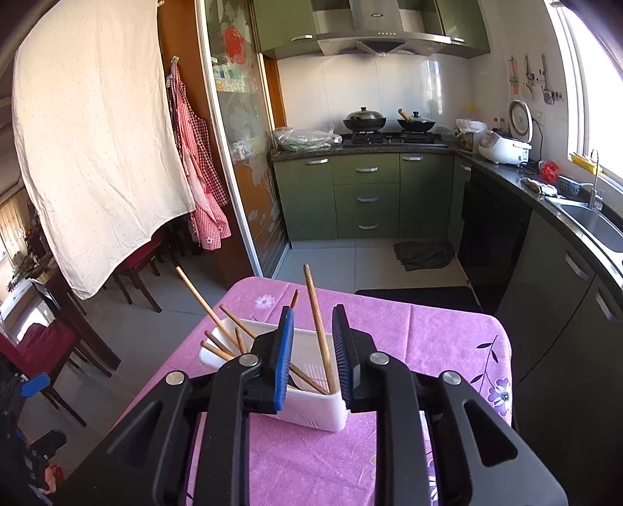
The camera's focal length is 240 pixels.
**Quick one: the tub at 311,404 or the surface at 230,389, which is farther out from the camera?**
the tub at 311,404

**Of the two, the surface at 148,117 and the surface at 187,274, which one is farther back?**
the surface at 187,274

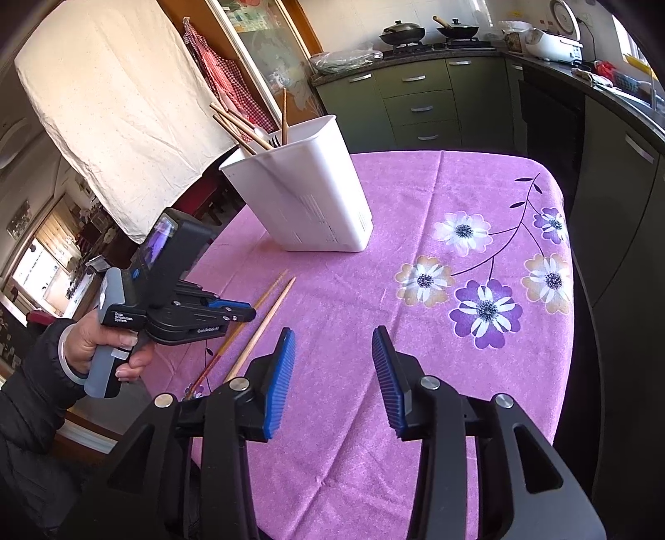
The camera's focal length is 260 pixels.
**Quick one: the round table at 436,332 or the holder at 307,200, which is farther out from the camera?**
the holder

**Of the two, the surface at 267,245 and the darker chopstick at 266,295, which one is farther back?**
the surface at 267,245

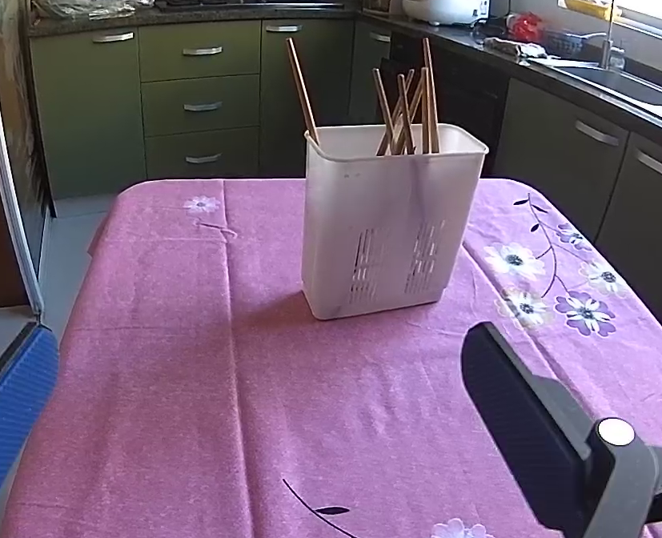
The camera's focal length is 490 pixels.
**Quick one: the surface at 362,268 or the surface at 552,190, which is farther out from the camera?**
the surface at 552,190

**Of the two, the table at 263,389 and the surface at 81,138, which one is farther back?**
the surface at 81,138

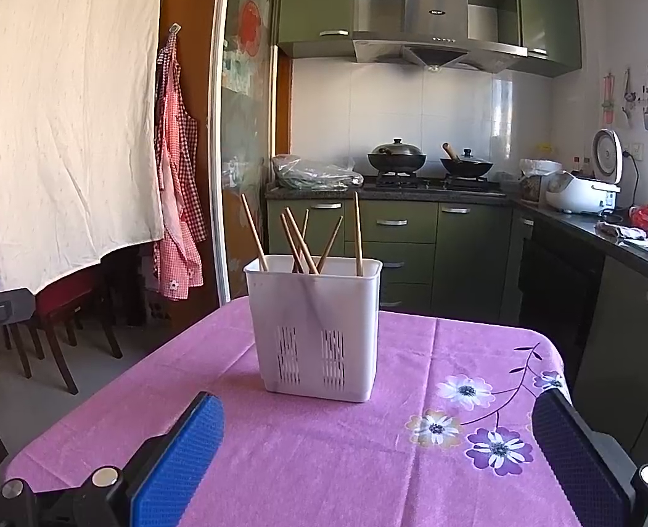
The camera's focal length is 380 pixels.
**Quick one: the surface at 470,32 or the white holder at 315,333, which is farther out from the camera?**
the surface at 470,32

**Of the two, the surface at 267,94 and the surface at 227,411, which one is farther back?**
the surface at 267,94

